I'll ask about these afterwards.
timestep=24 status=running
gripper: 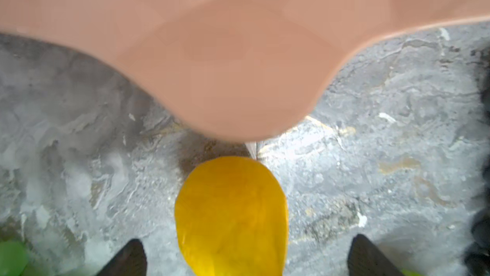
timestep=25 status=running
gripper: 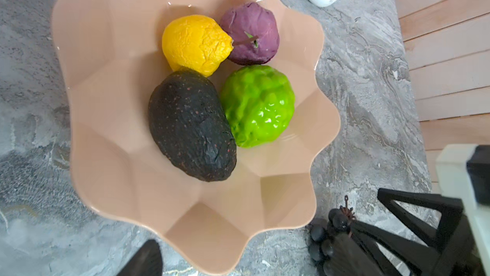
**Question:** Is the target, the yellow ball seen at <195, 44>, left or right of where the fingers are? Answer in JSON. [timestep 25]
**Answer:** {"value": "left"}

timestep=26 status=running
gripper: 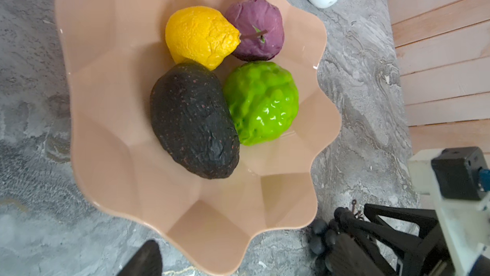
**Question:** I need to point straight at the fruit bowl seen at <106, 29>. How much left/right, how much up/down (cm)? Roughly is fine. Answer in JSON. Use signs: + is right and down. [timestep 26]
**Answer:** {"right_cm": -9, "down_cm": -5}

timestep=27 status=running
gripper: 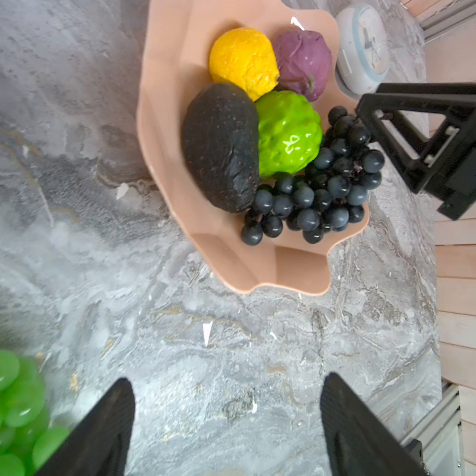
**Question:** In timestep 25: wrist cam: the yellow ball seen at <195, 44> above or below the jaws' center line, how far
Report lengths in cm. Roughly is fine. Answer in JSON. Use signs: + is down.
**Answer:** {"down_cm": -3}

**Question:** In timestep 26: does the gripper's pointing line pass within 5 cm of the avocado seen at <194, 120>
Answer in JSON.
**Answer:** {"value": true}

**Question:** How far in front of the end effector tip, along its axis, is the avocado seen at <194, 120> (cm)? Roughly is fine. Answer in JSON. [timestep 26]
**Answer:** {"value_cm": 10}

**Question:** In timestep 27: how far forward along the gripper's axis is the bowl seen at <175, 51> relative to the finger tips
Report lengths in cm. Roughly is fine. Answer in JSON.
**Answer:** {"value_cm": 18}

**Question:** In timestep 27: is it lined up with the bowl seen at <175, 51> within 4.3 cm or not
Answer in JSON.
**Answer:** {"value": false}

